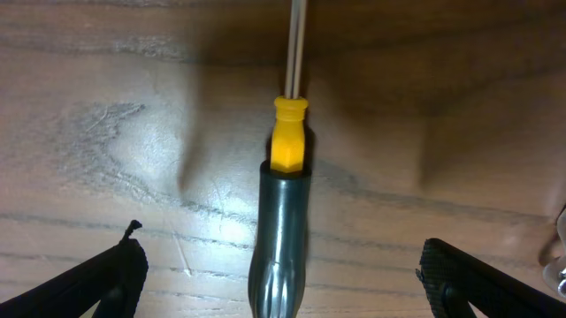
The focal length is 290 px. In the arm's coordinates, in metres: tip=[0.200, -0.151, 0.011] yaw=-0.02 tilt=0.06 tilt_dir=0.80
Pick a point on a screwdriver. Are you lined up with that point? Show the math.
Screwdriver: pixel (276, 278)
Spot straight below the gripper: (278, 241)
Offset right in the picture ≈ -0.002 m
Offset up in the picture ≈ -0.018 m
Picture right, in the arm's axes = (cos(yaw), sin(yaw)) = (cos(-0.02), sin(-0.02)) = (1.000, -0.020)
Picture up, in the arm's axes = (-sin(yaw), cos(yaw)) = (0.020, 1.000)
Move = offset right * picture right + offset up * picture up = -0.002 * (1.000, -0.020) + (-0.018) * (0.020, 1.000) = (-0.002, -0.018) m
New position = tip + move = (0.200, -0.151) + (-0.002, -0.018) = (0.198, -0.169) m
Length of the move = sqrt((-0.002)^2 + (-0.018)^2) = 0.018 m
Lined up (within 0.02 m)? 0.018 < 0.02, so yes
